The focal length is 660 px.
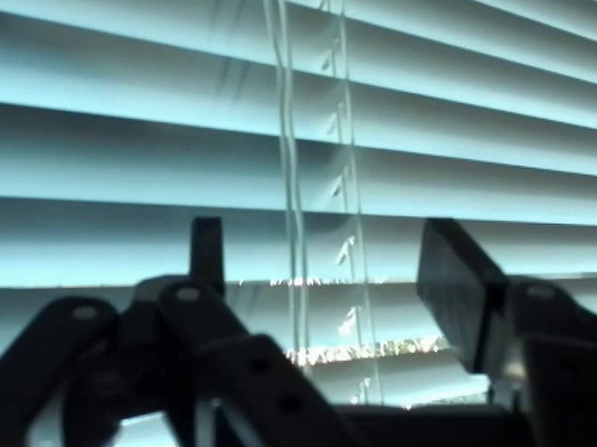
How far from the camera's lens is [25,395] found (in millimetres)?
92

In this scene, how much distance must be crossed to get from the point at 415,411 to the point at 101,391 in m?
0.052

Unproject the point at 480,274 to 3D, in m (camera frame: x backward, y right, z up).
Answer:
(-0.142, 0.036, -0.010)

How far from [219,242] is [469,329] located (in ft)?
0.181

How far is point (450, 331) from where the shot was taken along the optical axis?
15.5cm

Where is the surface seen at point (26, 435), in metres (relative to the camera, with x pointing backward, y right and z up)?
(-0.085, -0.036, -0.028)

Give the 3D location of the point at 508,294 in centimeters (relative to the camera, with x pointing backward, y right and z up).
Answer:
(-13.3, 3.9, -1.3)

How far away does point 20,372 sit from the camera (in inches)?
3.80

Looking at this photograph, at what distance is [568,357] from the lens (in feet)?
0.346

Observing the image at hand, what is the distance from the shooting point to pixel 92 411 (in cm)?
11.3

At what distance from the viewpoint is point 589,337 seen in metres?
0.123

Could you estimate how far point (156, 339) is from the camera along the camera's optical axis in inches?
4.61

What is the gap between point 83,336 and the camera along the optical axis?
106mm

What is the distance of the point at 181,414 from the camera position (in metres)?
0.121

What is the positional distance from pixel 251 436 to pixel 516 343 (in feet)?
0.157
